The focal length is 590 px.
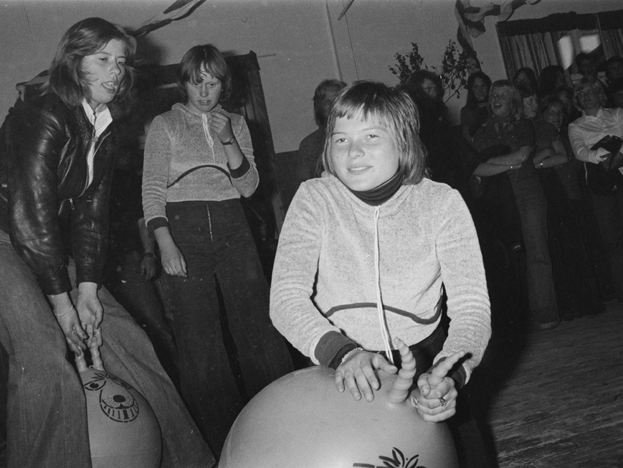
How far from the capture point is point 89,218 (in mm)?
2303

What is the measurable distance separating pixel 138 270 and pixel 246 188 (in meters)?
1.13

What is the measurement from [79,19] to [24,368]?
10.4ft

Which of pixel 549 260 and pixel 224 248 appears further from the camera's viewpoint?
pixel 549 260

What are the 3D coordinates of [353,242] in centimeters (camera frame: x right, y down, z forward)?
(11, 2, 150)

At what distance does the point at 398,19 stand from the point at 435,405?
17.0 feet

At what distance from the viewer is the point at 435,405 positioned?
1170 millimetres

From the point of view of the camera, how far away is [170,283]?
2.54 m

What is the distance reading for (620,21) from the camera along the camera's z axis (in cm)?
695

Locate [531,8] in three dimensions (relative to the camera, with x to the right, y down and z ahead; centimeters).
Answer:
(257, -263, 678)

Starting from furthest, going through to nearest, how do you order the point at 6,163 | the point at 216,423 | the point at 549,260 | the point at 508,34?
1. the point at 508,34
2. the point at 549,260
3. the point at 216,423
4. the point at 6,163

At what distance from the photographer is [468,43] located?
6208 millimetres

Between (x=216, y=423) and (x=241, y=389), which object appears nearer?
(x=216, y=423)

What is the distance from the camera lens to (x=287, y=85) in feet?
17.1

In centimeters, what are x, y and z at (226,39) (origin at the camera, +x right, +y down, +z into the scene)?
(-71, -164, 495)

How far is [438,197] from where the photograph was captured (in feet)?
5.02

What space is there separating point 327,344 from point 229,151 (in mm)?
1535

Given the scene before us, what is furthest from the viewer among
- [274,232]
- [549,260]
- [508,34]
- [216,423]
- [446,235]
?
[508,34]

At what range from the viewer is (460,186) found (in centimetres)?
389

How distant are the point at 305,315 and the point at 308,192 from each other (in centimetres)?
35

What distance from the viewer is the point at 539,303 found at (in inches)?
160

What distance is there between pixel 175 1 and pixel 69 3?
2.66 ft

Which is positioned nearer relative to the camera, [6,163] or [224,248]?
[6,163]
